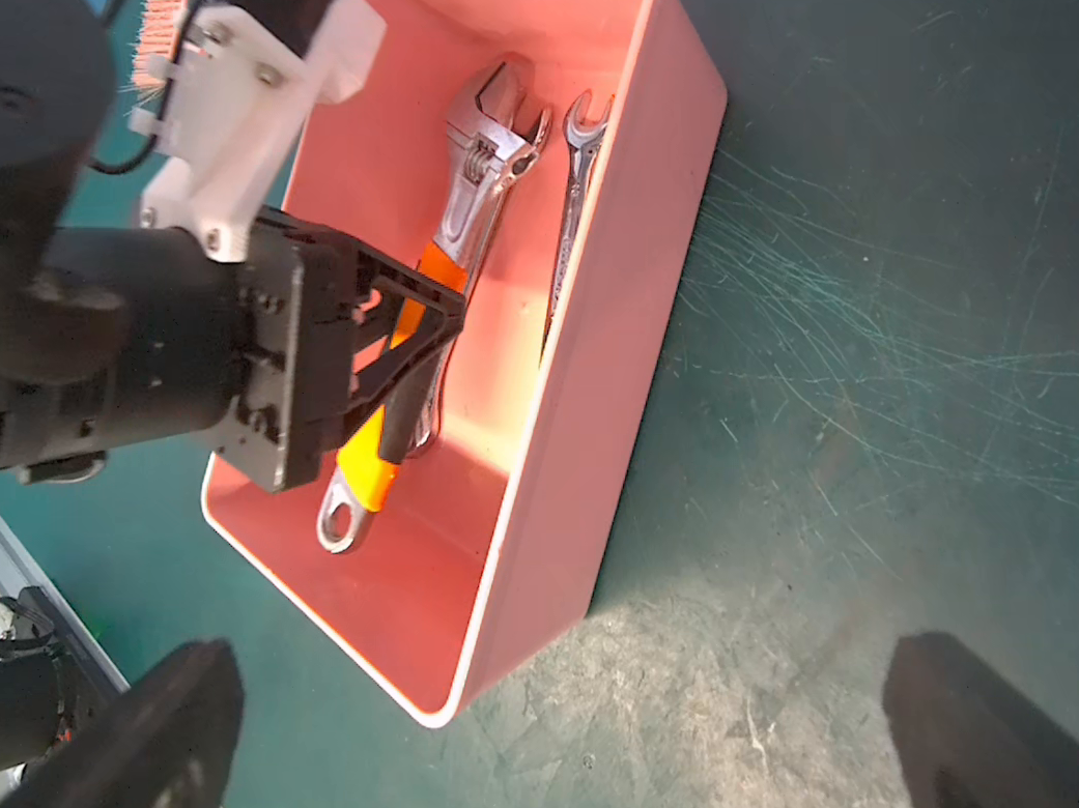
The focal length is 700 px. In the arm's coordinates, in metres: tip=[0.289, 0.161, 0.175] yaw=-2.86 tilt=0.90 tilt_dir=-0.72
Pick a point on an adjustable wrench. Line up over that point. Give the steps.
Adjustable wrench: at (481, 159)
Spot straight below the gripper: (831, 587)
Offset right in the picture ≈ -0.134 m
Offset up in the picture ≈ 0.169 m
Picture right, in the arm's axes = (cos(yaw), sin(yaw)) = (cos(-2.86), sin(-2.86)) = (-0.961, -0.278)
Picture up, in the arm's axes = (-sin(yaw), cos(yaw)) = (0.278, -0.961)
Move = offset right × picture right + offset up × picture up = -0.134 × (-0.961, -0.278) + 0.169 × (0.278, -0.961) = (0.176, -0.125) m
New position = tip + move = (0.289, 0.161) + (0.176, -0.125) = (0.465, 0.036) m
Distance to move = √(0.176² + (-0.125)²) = 0.216 m
Lined up already (within 0.02 m)? 0.216 ≥ 0.02, so no
